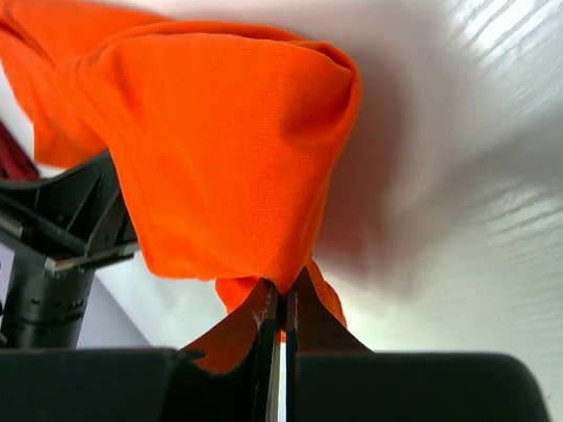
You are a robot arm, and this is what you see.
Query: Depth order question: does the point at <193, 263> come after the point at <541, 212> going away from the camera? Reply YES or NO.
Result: YES
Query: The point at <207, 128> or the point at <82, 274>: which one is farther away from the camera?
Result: The point at <82, 274>
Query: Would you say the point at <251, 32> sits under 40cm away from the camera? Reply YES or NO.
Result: YES
